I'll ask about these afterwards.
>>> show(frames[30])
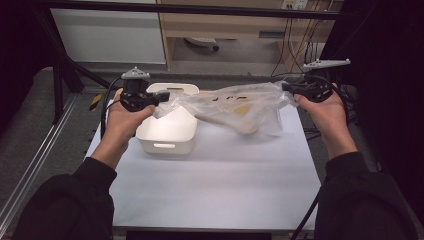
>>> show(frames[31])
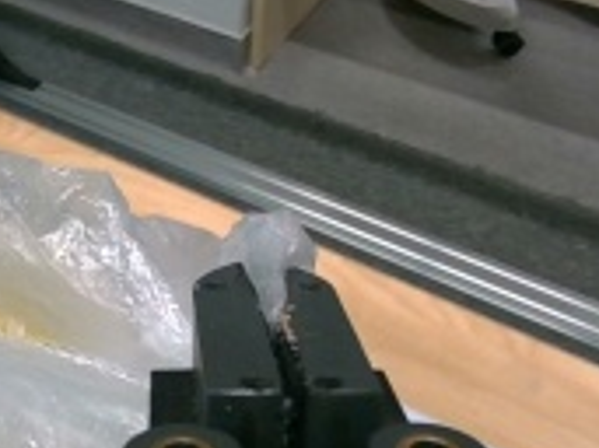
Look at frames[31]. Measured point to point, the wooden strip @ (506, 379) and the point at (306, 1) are 1.495 m apart.
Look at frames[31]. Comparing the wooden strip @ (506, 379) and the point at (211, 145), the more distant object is the point at (211, 145).
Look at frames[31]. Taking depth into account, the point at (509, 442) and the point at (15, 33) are 1.600 m apart.
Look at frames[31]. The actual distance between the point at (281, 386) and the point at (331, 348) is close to 0.010 m.
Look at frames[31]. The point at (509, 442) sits 0.430 m from the camera.
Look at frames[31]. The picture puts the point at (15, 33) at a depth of 1.714 m.
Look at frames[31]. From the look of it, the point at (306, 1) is 1.823 m from the camera.
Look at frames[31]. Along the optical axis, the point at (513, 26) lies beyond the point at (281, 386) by 1.688 m.
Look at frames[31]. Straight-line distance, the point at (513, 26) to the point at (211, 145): 0.732 m.
